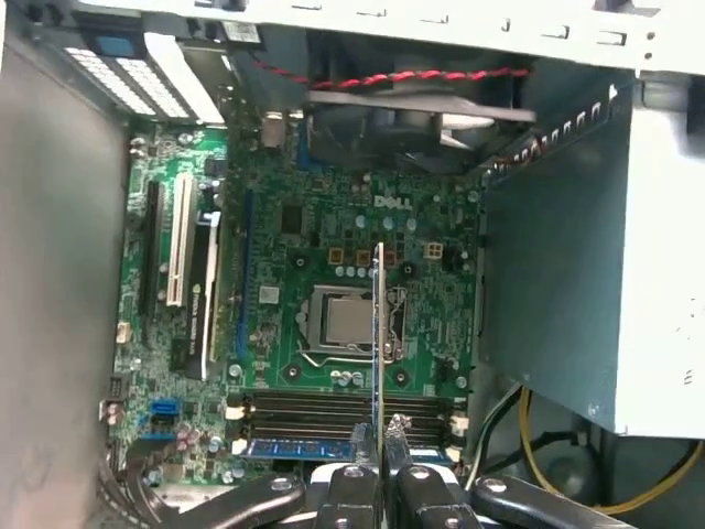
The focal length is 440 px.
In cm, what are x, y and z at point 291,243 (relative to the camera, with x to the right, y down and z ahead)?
(-4.1, -1.9, 30.2)

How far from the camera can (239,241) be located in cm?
26.2

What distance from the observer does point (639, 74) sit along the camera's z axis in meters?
0.166

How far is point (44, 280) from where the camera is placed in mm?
220

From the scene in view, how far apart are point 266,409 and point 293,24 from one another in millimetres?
232

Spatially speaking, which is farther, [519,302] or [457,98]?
[519,302]

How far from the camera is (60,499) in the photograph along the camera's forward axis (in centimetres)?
24.2

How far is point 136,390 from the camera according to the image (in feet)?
0.953

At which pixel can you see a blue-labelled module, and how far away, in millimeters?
(296, 450), 281 millimeters

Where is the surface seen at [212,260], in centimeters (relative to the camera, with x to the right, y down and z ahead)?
(-7.3, -0.5, 22.8)

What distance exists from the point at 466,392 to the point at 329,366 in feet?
0.324

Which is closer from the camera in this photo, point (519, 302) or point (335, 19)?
point (335, 19)

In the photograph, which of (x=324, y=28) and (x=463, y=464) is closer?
(x=324, y=28)

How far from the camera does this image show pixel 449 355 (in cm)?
30.9

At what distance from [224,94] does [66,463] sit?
8.90 inches

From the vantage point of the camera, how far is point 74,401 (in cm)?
25.2

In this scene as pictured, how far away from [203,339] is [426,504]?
0.532 ft

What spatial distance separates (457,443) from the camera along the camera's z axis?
290 mm
